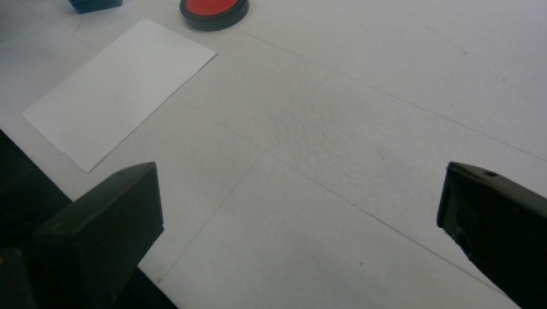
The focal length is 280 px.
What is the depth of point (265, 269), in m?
0.164
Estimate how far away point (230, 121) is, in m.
0.217
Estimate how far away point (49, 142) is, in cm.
22.7
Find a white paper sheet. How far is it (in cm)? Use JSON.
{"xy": [96, 107], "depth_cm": 23.9}
